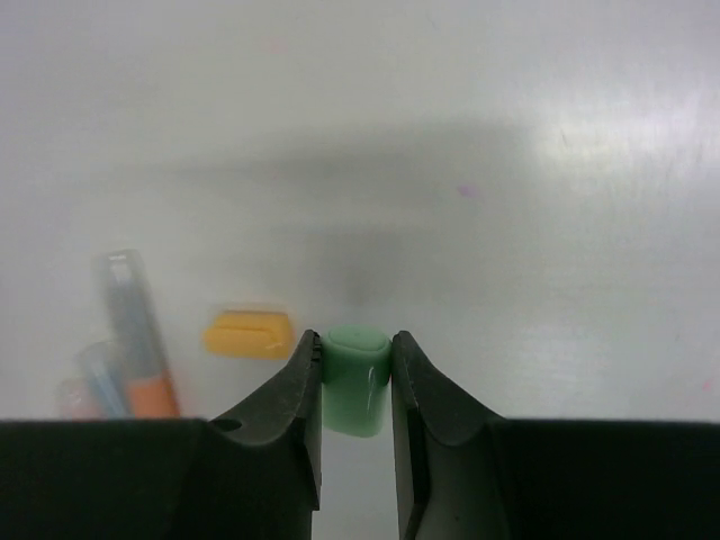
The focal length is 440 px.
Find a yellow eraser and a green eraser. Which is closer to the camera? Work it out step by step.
Yellow eraser: pixel (249, 334), depth ≈ 21.6 cm
Green eraser: pixel (356, 351), depth ≈ 12.9 cm
Compare the depths: 12.9 < 21.6
Closer to the camera: green eraser
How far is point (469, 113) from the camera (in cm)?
18.1
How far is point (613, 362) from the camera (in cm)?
19.0
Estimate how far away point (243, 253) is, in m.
0.223
